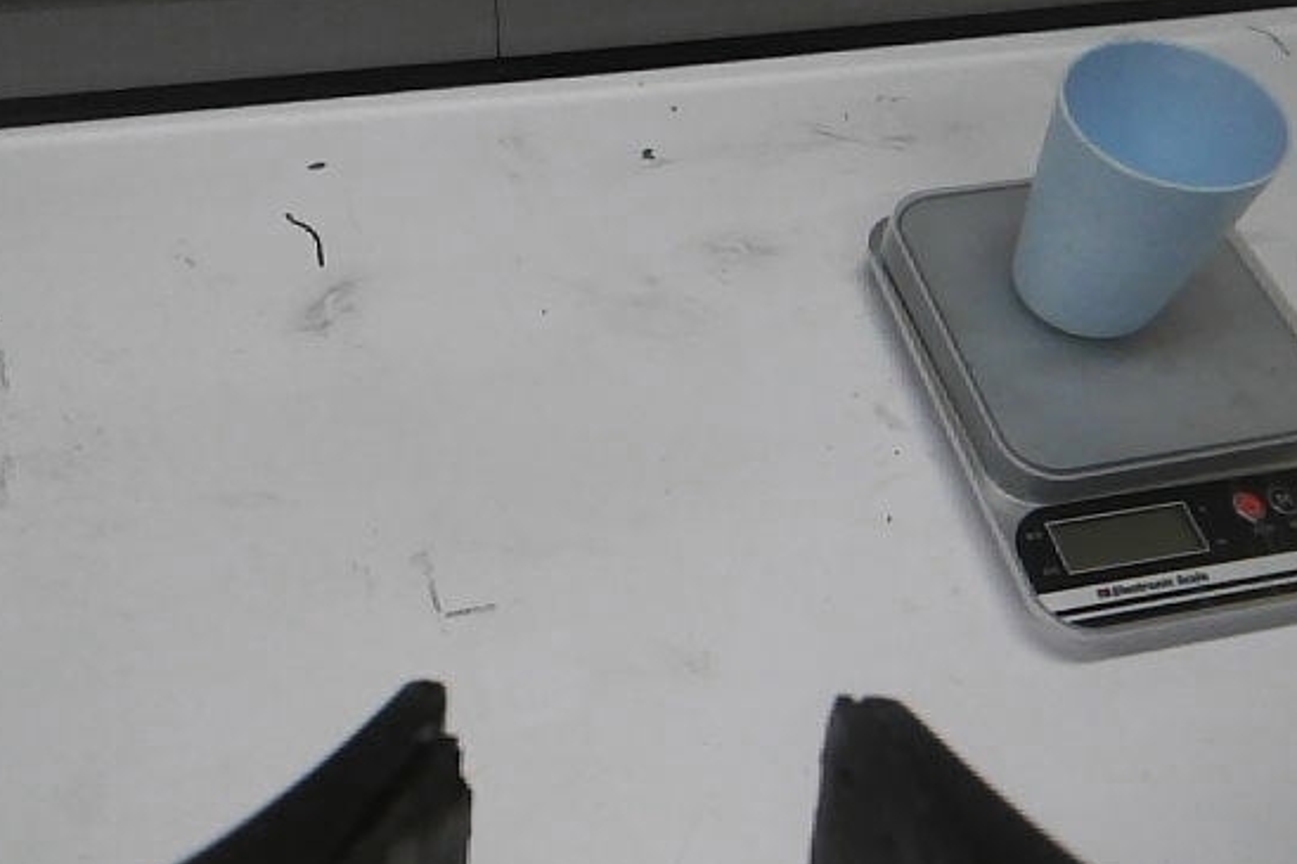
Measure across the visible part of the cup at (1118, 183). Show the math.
Actual span ≈ 6.4 cm
Edges: (1044, 146), (1222, 235)
Span in pixels = √((1222 − 1044)² + (235 − 146)²) = 199 px
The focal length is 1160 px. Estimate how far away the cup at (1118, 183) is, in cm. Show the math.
Depth = focal length × actual span ÷ span in pixels = 1160 × 6.4 ÷ 199 = 37.3 cm
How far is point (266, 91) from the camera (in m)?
0.534
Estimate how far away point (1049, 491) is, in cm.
40.4
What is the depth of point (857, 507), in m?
0.429
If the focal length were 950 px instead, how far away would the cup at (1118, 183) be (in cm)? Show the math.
Depth = focal length × actual span ÷ span in pixels = 950 × 6.4 ÷ 199 = 30.6 cm
